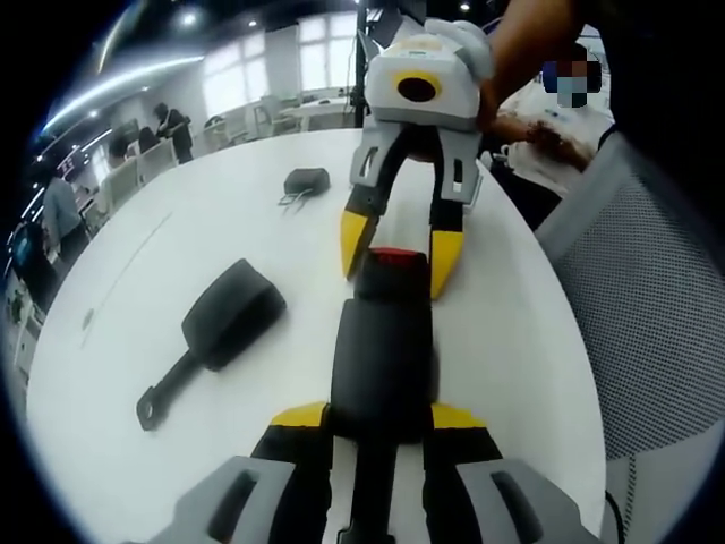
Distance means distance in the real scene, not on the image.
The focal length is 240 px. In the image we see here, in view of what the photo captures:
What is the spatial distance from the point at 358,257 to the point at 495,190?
269mm

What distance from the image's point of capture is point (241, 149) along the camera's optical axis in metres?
0.53

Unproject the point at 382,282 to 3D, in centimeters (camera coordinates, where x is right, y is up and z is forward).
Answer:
(0.6, 0.6, 14.5)

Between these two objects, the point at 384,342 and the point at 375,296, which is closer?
the point at 384,342

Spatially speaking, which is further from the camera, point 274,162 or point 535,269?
point 274,162

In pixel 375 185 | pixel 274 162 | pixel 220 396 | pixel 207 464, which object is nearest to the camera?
pixel 207 464

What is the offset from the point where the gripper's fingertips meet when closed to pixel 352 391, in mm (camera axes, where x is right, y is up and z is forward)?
(-12, 15, -15)

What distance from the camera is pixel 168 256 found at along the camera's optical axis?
0.697ft

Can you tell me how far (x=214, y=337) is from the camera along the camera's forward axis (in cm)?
13.2

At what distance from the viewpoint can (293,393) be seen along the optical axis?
0.419 feet

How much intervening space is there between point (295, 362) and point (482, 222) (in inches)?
9.30

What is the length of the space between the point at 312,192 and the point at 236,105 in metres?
4.01

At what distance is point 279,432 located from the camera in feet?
0.25

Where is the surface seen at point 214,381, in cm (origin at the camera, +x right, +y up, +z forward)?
(-10.5, -5.9, 12.7)

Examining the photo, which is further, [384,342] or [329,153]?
[329,153]

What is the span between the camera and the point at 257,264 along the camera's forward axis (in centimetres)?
19.9

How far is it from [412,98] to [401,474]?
0.23 meters

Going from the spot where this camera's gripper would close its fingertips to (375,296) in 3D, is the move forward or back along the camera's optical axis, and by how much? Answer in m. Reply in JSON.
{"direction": "forward", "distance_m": 0.024}

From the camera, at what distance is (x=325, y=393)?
128 mm

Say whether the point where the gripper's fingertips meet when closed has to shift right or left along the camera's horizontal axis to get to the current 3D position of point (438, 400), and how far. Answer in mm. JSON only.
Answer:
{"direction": "right", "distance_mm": 35}

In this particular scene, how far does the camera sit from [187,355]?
0.13 meters

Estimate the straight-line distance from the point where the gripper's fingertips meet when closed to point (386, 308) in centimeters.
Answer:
5.2

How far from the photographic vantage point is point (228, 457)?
0.317 ft

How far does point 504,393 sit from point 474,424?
2.44 inches

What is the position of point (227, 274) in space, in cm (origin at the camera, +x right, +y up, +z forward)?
(-11.1, 1.3, 16.0)

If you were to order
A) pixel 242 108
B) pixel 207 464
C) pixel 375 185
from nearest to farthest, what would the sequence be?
pixel 207 464
pixel 375 185
pixel 242 108

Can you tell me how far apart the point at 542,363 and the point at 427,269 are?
11.0 cm
